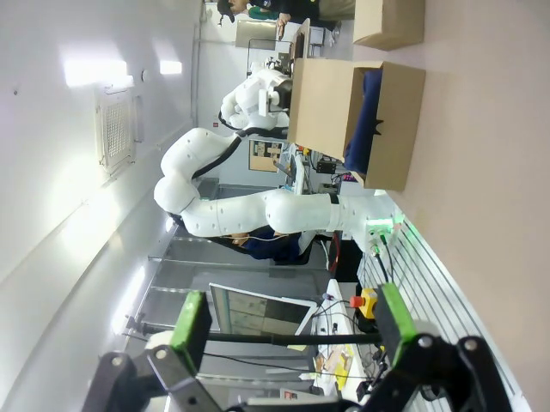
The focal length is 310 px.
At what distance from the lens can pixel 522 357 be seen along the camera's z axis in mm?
225

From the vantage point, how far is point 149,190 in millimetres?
3596

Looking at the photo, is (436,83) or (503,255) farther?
(436,83)

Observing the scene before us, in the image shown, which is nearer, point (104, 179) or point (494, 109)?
point (494, 109)

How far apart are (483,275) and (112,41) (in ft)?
10.642

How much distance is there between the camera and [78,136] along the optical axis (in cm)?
209.9

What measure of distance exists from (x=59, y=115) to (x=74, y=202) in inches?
27.83

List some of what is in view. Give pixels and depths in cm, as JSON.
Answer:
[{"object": "box", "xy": [369, 120], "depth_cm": 53.1}]

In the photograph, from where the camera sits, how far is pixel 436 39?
42.2 centimetres

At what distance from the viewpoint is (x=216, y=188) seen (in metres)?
5.064

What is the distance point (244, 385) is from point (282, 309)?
1869 millimetres

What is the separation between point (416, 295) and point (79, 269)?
2.467 metres

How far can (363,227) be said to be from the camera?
2.914 feet

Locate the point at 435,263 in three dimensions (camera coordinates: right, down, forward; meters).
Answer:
(0.378, 0.125, 0.655)

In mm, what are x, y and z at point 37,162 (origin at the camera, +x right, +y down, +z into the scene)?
(-1624, -332, 1646)

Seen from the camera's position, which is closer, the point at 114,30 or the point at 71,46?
the point at 71,46

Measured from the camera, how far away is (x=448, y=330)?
563 millimetres

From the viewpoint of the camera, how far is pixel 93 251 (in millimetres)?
2380
